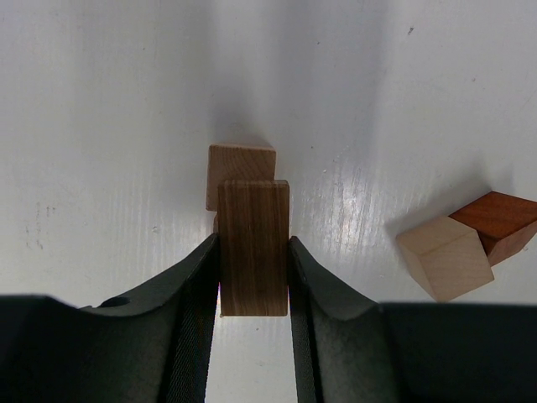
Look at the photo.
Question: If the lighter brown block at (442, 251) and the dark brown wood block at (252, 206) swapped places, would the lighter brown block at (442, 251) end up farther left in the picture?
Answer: Yes.

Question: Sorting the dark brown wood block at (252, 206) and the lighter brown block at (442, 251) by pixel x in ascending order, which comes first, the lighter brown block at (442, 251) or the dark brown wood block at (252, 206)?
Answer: The dark brown wood block.

